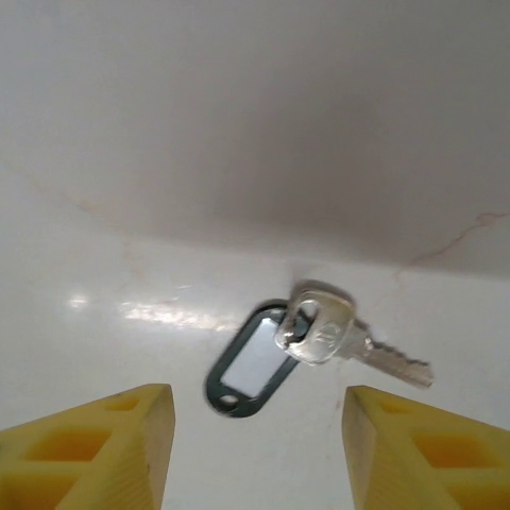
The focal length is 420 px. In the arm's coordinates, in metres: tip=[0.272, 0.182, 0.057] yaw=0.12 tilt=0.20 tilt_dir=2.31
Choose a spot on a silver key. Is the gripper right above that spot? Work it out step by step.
Silver key: at (336, 334)
Going straight down, the gripper lands at: (274, 318)
Offset right in the image ≈ 0.020 m
Offset up in the image ≈ -0.004 m
Image right, in the arm's axes = (cos(yaw), sin(yaw)) = (cos(0.12), sin(0.12)) = (0.993, 0.120)
Image up, in the arm's axes = (-sin(yaw), cos(yaw)) = (-0.120, 0.993)
Move = offset right · image right + offset up · image up = 0.020 · (0.993, 0.120) + (-0.004) · (-0.120, 0.993) = (0.020, -0.002) m
New position = tip + move = (0.272, 0.182) + (0.020, -0.002) = (0.292, 0.180) m
Length of the move = √(0.020² + (-0.002)²) = 0.02010 m
Lined up (within 0.02 m)? 0.02010 ≥ 0.02, so no
